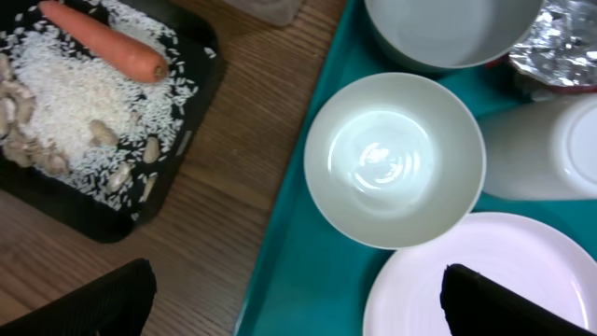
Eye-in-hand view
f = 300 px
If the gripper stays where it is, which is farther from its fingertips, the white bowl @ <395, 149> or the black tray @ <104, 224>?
the black tray

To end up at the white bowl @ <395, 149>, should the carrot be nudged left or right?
right

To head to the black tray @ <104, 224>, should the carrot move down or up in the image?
down

